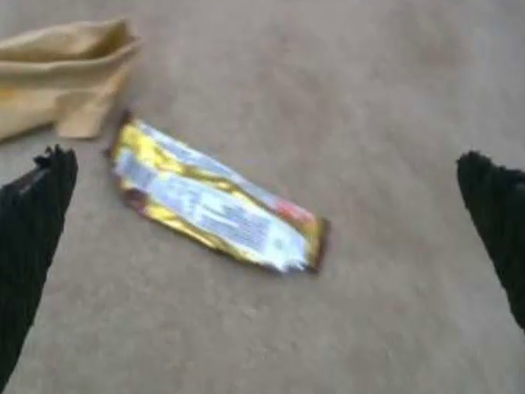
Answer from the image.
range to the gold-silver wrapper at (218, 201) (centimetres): 40.9
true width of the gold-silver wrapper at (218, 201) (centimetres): 6.9
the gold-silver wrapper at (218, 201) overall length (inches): 7.9
